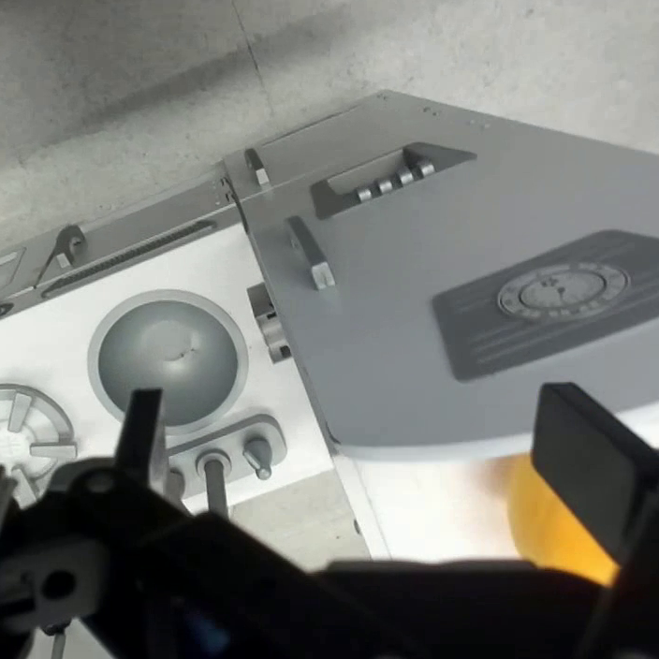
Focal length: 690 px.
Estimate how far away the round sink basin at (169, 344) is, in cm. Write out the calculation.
Physical size ≈ 16.3 cm
Edge pixels: (94, 338), (244, 381)
Apparent size = √((244 − 94)² + (381 − 338)²) = 156 px
Depth = focal length × physical size / apparent size = 690 × 16.3 / 156 = 72.1 cm
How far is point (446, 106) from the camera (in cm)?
76.6
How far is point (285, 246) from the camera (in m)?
0.560
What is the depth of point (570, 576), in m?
0.095
